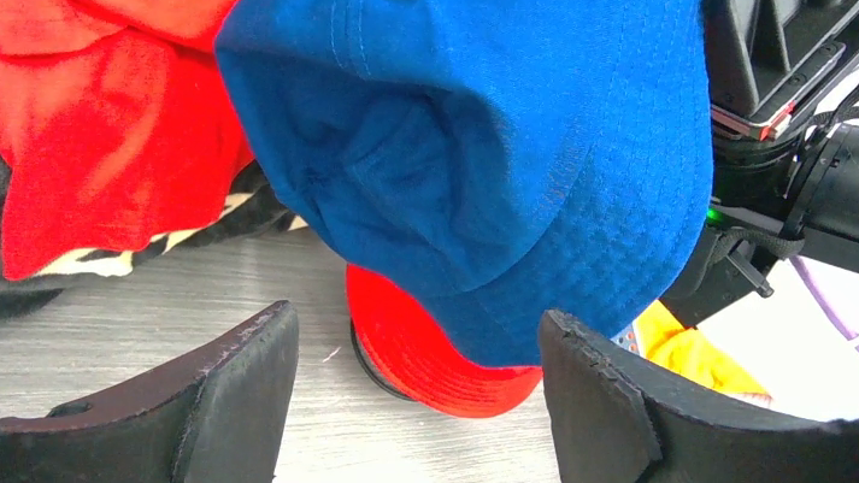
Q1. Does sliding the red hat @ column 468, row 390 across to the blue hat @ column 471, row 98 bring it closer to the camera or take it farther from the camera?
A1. Closer.

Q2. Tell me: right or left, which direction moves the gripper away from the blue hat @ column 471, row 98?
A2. Left.

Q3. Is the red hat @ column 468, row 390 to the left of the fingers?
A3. No.

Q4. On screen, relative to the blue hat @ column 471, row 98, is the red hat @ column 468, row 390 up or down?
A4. Down.

